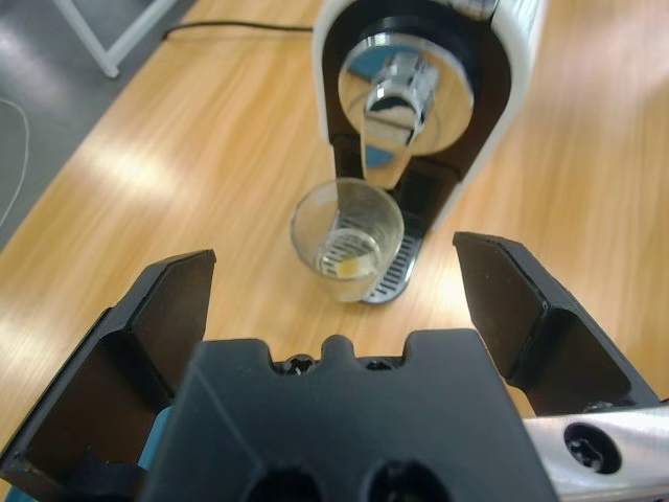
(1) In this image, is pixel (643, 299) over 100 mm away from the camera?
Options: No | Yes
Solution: Yes
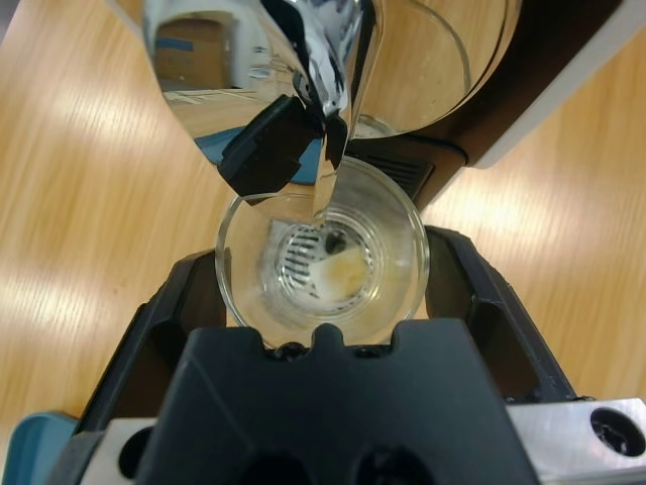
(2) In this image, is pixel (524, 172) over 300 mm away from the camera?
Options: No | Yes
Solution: No
